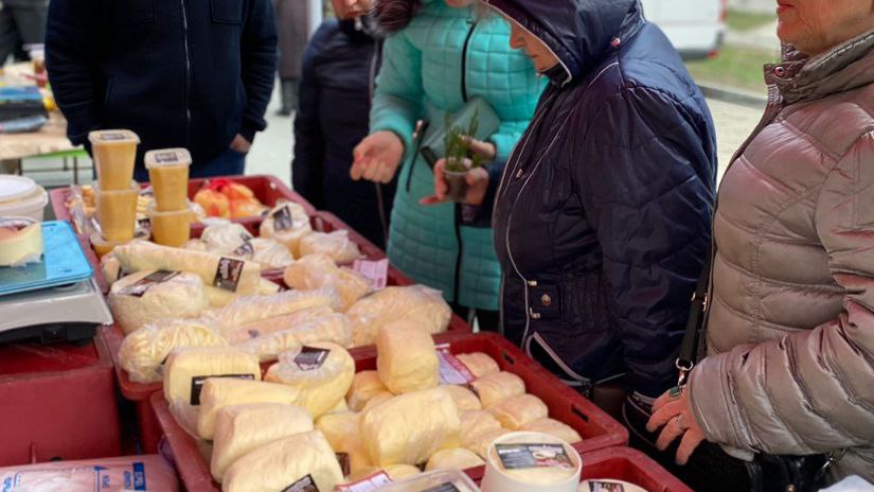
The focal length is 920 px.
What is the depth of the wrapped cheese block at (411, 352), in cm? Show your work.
Edges: (406, 319), (406, 393)
Real size ≈ 13.5 cm
Apparent size = 393 − 319 = 74 px
Distance from the camera = focal length × real size ÷ apparent size = 920 × 13.5 ÷ 74 = 167.8 cm
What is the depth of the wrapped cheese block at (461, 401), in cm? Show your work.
Edges: (437, 387), (482, 410)
Real size ≈ 9.0 cm
Apparent size = √((482 − 437)² + (410 − 387)²) = 51 px
Distance from the camera = focal length × real size ÷ apparent size = 920 × 9.0 ÷ 51 = 162.4 cm
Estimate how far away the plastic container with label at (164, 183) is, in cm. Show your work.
Edges: (167, 148), (167, 211)
Real size ≈ 16.7 cm
Apparent size = 211 − 148 = 63 px
Distance from the camera = focal length × real size ÷ apparent size = 920 × 16.7 ÷ 63 = 243.9 cm
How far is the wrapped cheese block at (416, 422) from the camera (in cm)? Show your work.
Edges: (359, 425), (461, 425)
Real size ≈ 16.5 cm
Apparent size = 461 − 359 = 102 px
Distance from the camera = focal length × real size ÷ apparent size = 920 × 16.5 ÷ 102 = 148.8 cm
